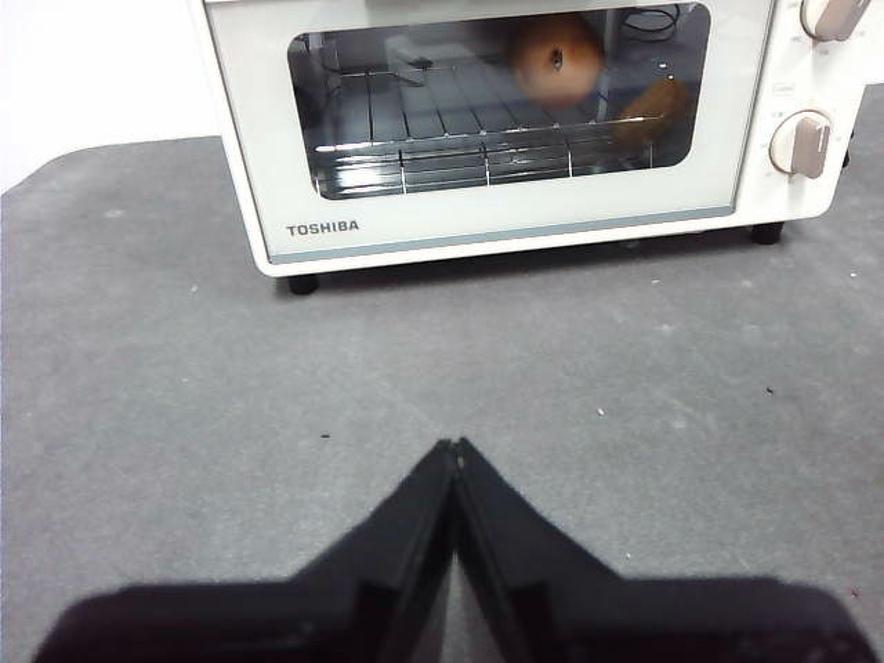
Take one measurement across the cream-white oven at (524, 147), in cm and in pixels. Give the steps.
Physical size ~ 35.8 cm
Edge pixels: (224, 147), (848, 147)
Apparent size = 848 - 224 = 624 px
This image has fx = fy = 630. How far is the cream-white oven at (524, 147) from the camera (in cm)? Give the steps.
Depth = focal length * physical size / apparent size = 630 * 35.8 / 624 = 36.1 cm
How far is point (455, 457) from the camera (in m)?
0.118
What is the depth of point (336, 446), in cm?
29.5
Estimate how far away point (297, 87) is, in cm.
32.9
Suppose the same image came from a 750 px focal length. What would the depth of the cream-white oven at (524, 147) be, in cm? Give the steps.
Depth = focal length * physical size / apparent size = 750 * 35.8 / 624 = 43.0 cm
